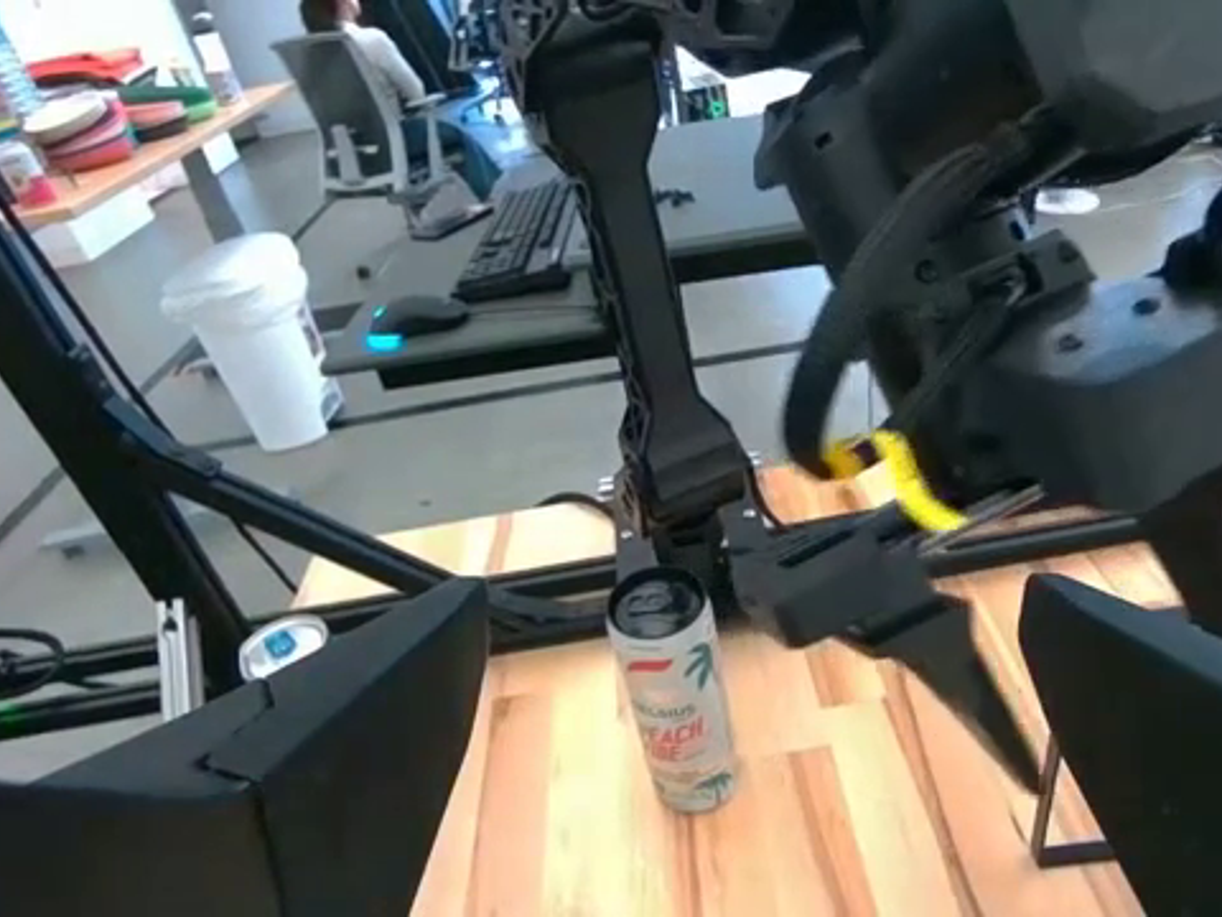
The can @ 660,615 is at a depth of 43.1 centimeters.
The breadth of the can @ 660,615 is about 5.3 centimeters.
